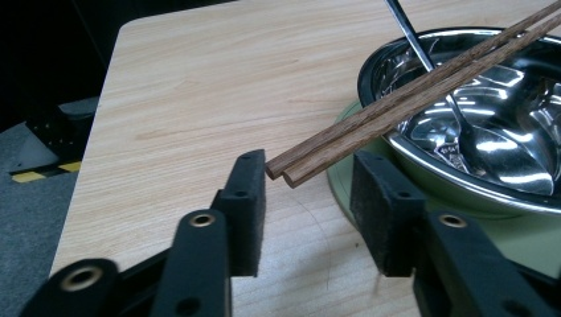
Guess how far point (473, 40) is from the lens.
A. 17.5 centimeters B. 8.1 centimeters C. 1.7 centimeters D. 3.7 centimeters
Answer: A
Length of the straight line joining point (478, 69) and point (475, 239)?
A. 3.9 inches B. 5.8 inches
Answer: A
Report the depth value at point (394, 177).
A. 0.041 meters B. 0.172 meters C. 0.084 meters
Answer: C
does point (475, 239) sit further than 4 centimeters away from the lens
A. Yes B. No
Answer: A
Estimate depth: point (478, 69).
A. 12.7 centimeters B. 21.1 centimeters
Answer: A
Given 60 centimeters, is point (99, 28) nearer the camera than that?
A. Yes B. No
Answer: B
